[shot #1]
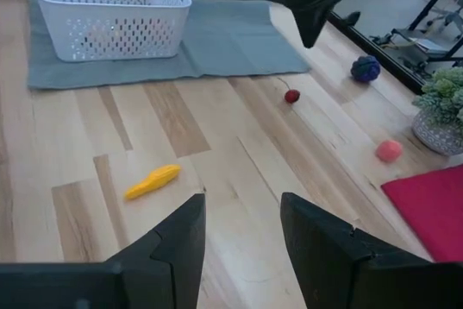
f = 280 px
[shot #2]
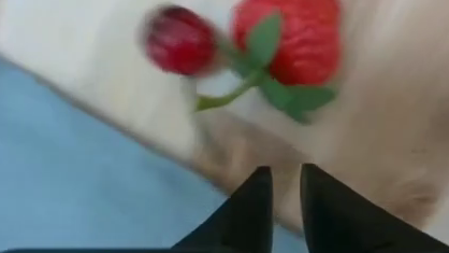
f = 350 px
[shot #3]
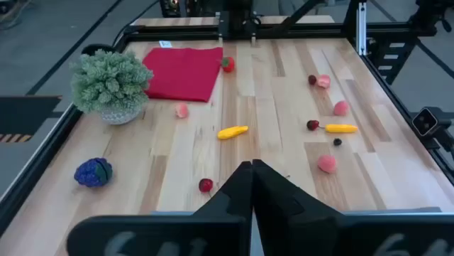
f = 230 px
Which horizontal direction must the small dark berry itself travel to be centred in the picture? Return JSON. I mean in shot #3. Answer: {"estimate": "left"}
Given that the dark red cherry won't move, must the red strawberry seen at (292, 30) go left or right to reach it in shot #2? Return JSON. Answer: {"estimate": "left"}
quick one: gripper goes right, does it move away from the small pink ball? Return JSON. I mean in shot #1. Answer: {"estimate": false}
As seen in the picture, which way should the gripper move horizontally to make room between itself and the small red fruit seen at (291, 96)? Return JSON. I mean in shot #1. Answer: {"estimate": "left"}
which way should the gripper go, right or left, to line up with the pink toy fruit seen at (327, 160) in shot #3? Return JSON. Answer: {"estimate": "right"}
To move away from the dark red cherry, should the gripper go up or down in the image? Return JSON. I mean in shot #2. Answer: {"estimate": "down"}
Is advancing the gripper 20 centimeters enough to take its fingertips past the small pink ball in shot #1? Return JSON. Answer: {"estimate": false}
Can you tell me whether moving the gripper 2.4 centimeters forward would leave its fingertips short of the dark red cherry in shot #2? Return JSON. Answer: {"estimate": false}
